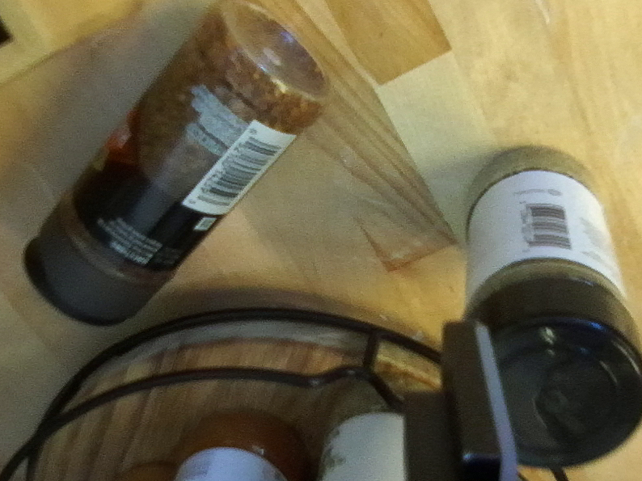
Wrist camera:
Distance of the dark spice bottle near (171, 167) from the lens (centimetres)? approx. 24.9 cm
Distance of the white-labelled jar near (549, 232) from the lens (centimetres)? approx. 22.1 cm
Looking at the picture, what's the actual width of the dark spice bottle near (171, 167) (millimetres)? approx. 40 mm
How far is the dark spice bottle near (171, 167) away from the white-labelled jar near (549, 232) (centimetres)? approx. 11.1 cm
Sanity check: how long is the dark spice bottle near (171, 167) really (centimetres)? approx. 11.6 cm
